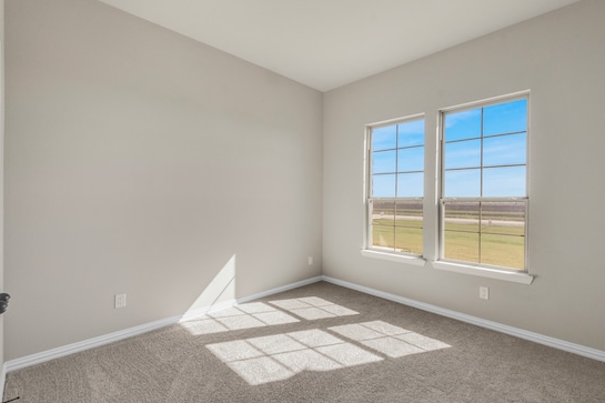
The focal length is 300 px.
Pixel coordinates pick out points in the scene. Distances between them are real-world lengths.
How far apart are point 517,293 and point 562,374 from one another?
0.76 meters

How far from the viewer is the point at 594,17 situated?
7.67ft

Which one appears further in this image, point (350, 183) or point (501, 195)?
point (350, 183)

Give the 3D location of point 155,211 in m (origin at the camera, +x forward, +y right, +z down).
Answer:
(3.03, -1.42, 0.10)

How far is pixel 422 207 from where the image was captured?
11.6 ft

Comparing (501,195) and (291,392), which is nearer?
(291,392)

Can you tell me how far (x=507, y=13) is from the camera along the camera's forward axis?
8.59 ft

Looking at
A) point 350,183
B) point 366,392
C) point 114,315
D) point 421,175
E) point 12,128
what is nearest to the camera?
point 366,392

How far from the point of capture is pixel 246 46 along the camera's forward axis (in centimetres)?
342

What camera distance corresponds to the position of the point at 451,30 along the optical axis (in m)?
2.91

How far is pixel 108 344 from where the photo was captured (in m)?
2.71

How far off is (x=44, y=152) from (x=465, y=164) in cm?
387

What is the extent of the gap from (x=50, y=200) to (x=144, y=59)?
4.99ft

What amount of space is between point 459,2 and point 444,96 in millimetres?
963

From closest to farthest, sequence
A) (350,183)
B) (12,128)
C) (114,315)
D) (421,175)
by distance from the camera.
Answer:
1. (12,128)
2. (114,315)
3. (421,175)
4. (350,183)

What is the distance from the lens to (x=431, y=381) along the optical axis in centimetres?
208

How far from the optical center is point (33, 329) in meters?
2.43

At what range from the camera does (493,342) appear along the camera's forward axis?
2602mm

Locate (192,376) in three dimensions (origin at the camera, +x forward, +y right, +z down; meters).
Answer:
(2.21, -0.79, 1.28)

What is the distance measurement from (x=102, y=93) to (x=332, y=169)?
2.89 metres

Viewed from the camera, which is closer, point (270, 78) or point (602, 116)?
point (602, 116)

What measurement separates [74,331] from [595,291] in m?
4.35

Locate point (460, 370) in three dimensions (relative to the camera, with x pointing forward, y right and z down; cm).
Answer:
(220, 123, 131)
